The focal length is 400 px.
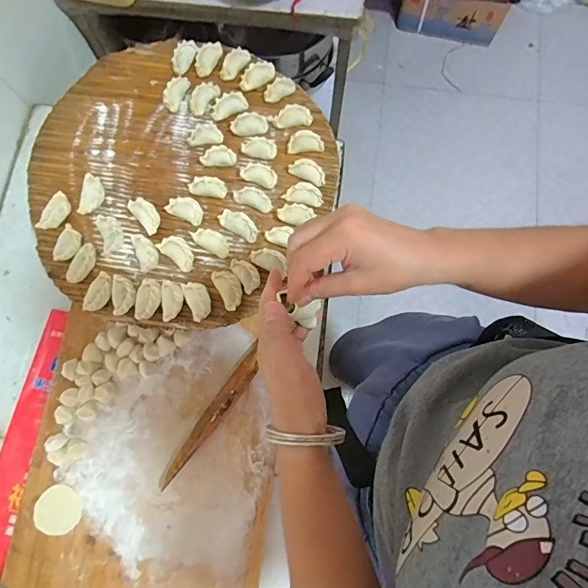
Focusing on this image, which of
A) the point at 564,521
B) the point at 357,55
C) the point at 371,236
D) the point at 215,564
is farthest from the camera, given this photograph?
the point at 357,55

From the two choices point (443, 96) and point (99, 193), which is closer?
point (99, 193)

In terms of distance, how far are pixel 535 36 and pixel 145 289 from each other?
1940mm

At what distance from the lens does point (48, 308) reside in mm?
691

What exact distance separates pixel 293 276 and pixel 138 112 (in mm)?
490

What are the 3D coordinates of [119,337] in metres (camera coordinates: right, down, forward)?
(-0.279, 0.069, 0.642)

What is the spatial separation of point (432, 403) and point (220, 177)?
434 mm

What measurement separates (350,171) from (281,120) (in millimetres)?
952

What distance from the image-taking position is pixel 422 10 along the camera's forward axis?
5.145 ft

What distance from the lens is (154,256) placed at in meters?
0.564

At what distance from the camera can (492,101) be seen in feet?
5.288

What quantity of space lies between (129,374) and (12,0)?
0.691 meters

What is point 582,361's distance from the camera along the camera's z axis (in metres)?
0.266

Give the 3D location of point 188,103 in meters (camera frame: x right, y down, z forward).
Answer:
(-0.163, -0.296, 0.624)

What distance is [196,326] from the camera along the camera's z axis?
0.557 meters

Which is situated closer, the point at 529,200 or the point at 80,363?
the point at 80,363

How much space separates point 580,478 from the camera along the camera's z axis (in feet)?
0.712

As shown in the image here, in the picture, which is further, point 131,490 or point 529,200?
point 529,200

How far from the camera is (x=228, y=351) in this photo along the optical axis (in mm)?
640

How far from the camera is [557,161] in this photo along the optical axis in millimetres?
1550

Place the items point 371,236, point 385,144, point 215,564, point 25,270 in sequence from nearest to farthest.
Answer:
point 371,236
point 215,564
point 25,270
point 385,144

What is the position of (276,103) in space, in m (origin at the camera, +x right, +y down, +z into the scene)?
(-0.027, -0.297, 0.626)

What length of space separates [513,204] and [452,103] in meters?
0.483
